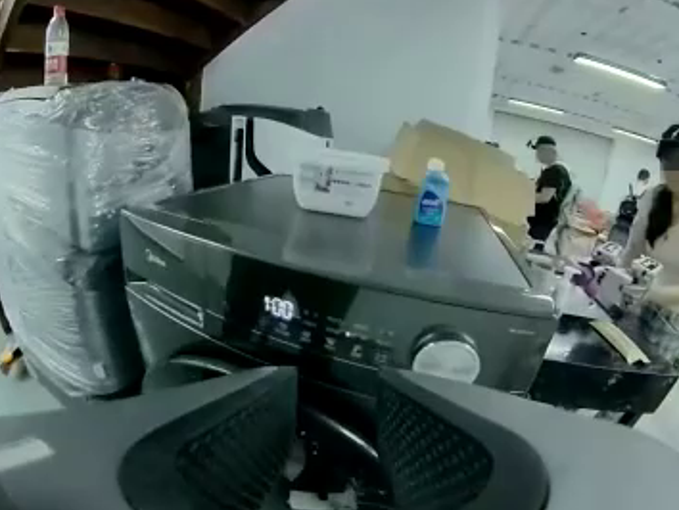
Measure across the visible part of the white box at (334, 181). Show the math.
Real size ≈ 14.7 cm
Edges: (292, 173), (378, 190)
Size in the image = √((378 − 292)² + (190 − 173)²) = 88 px
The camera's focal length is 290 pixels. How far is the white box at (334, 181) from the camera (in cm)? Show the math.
Distance from the camera = focal length × real size / size in the image = 290 × 14.7 / 88 = 48.4 cm
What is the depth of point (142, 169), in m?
0.681
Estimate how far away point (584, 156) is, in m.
4.948
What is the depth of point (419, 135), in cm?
106.8
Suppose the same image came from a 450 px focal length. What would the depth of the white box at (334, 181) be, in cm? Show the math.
Distance from the camera = focal length × real size / size in the image = 450 × 14.7 / 88 = 75.2 cm
